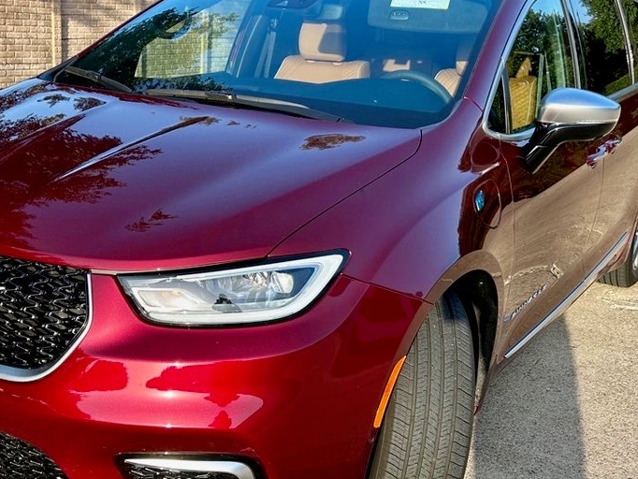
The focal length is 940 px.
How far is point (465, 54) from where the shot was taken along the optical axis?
324cm

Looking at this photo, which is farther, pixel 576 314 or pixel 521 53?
pixel 576 314

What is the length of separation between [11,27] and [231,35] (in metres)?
7.86

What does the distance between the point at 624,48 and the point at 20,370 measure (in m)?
3.68

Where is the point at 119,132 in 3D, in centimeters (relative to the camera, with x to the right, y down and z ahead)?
(-61, -33, 284)

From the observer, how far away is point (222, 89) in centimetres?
328

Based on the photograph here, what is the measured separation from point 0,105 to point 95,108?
39 cm

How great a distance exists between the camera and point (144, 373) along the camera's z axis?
208cm

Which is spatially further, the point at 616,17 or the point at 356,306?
the point at 616,17

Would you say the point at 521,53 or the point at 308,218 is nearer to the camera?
the point at 308,218

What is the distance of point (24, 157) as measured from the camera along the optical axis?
8.66ft

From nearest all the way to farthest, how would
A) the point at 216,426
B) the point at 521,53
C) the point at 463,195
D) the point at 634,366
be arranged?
1. the point at 216,426
2. the point at 463,195
3. the point at 521,53
4. the point at 634,366

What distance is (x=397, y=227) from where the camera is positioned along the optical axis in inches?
95.5

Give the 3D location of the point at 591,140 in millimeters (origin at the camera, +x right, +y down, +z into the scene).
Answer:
(1089, -395, 3810)

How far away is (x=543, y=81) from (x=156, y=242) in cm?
194

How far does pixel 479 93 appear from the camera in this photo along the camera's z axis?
121 inches

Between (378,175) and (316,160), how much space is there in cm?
18

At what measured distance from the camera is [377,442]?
2.45 meters

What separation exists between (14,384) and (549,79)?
2.39m

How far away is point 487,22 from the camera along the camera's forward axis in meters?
3.34

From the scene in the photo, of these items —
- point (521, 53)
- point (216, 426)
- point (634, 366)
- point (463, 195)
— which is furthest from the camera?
point (634, 366)

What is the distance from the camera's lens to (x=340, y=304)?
2.22 m

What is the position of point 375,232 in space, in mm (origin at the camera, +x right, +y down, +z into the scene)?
(141, -17, 2364)
